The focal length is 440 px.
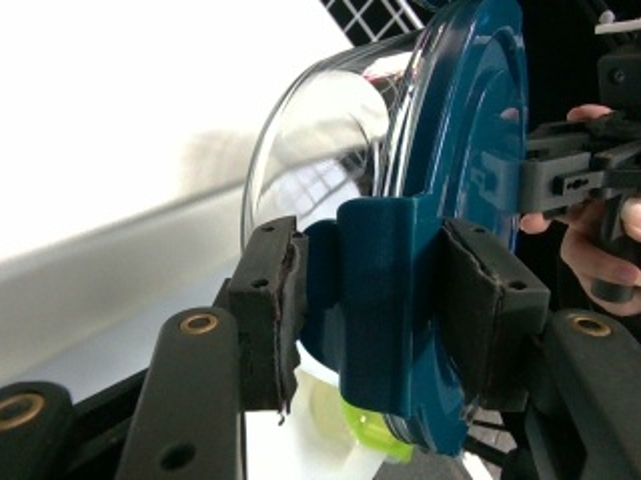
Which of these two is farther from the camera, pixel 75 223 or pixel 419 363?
pixel 75 223

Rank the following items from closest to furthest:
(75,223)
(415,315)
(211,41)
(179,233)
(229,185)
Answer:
(415,315)
(75,223)
(179,233)
(229,185)
(211,41)

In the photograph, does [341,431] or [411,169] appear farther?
[341,431]

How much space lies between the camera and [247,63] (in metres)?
0.601

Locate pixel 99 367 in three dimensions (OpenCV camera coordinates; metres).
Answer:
(-0.160, 0.092, 0.314)

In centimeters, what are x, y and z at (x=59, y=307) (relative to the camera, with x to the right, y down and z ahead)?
(-18.3, 4.7, 30.4)

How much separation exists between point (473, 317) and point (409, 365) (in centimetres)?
2.4

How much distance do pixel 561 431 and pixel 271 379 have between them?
0.155ft

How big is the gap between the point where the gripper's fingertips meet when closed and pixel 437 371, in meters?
0.036

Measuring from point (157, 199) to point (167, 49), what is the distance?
223 millimetres

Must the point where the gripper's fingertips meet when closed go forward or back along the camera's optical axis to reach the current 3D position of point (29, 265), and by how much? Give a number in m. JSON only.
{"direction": "forward", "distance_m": 0.191}

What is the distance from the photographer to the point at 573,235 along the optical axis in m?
0.281

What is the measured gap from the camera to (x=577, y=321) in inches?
2.70

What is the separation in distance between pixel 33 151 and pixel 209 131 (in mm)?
180

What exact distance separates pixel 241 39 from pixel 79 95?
29.0 centimetres

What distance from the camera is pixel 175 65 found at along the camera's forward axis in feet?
1.663

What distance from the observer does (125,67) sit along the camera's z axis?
1.500 ft

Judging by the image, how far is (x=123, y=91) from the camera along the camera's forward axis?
438 millimetres

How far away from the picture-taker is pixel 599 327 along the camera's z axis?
0.068m

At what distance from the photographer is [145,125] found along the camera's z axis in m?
0.432

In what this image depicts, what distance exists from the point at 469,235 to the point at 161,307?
322 mm

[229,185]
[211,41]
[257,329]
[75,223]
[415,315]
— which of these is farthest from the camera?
[211,41]

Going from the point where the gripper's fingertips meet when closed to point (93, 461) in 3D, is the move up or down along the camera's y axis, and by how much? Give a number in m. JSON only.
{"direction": "down", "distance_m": 0.023}

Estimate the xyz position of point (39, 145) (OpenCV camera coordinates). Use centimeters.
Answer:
(-22.7, -7.7, 35.1)

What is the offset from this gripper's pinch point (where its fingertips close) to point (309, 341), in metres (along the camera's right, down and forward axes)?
(-0.015, 0.022, 0.010)

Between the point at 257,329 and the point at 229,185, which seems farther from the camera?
the point at 229,185

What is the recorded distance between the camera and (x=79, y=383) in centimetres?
30.2
